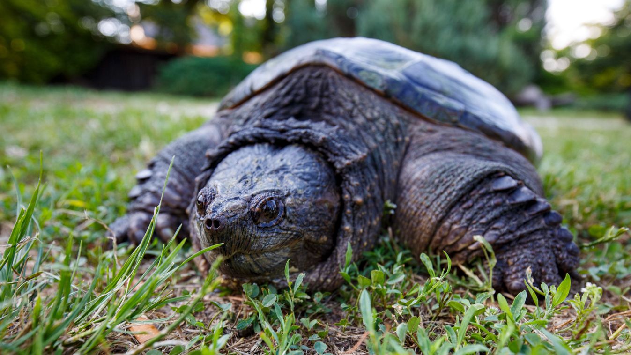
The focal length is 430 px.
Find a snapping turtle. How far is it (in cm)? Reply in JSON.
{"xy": [351, 167], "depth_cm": 30.8}
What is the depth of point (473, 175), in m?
0.31
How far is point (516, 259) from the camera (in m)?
0.29
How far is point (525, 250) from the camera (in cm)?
29.2
